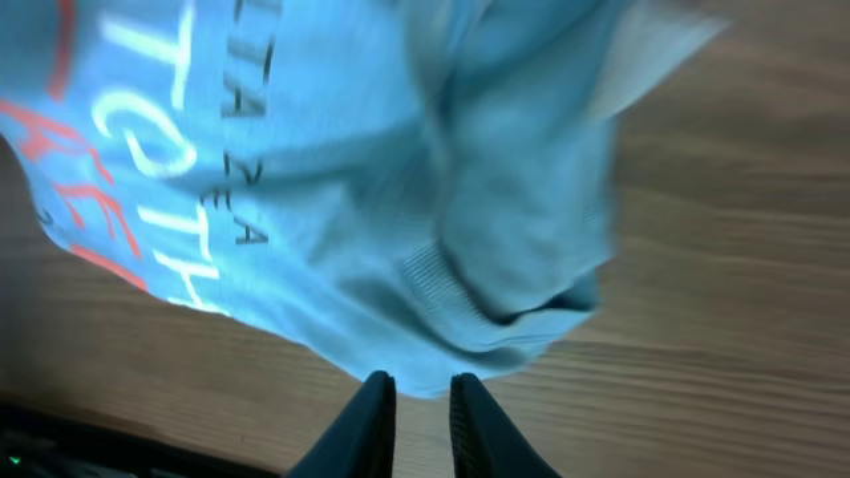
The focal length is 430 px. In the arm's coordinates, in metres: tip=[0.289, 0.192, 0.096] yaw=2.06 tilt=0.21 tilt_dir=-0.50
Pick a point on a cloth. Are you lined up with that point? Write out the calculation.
Cloth: pixel (432, 177)
Where the gripper would land: (463, 207)
Gap right in the picture ≈ -0.013 m
Gap up in the picture ≈ 0.012 m
Picture right, in the arm's axes = (cos(yaw), sin(yaw)) = (cos(2.06), sin(2.06)) = (-0.470, 0.883)
Picture up, in the arm's axes = (-sin(yaw), cos(yaw)) = (-0.883, -0.470)
Move = gap right · picture right + gap up · picture up = -0.013 · (-0.470, 0.883) + 0.012 · (-0.883, -0.470) = (-0.004, -0.017) m
New position = tip + move = (0.289, 0.192) + (-0.004, -0.017) = (0.285, 0.175) m
Length of the move = √((-0.004)² + (-0.017)²) = 0.017 m
Lined up (within 0.02 m)? 0.017 < 0.02, so yes
